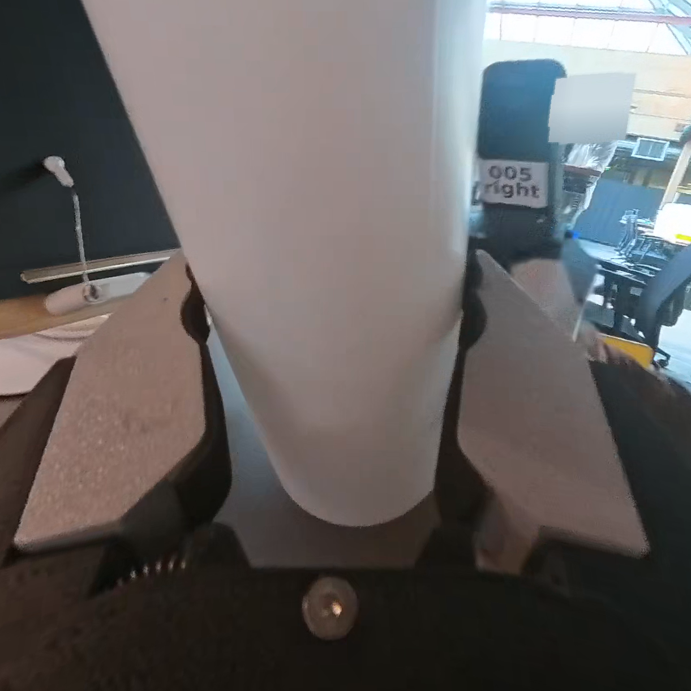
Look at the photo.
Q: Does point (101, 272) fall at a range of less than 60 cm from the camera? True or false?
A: True.
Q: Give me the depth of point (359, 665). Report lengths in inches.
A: 2.0 in.
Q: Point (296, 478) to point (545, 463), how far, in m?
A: 0.087 m.
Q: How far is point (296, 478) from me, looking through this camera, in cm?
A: 14.4 cm.
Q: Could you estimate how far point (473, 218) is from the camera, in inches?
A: 10.5 in.
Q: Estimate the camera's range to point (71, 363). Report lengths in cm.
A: 8.8 cm.
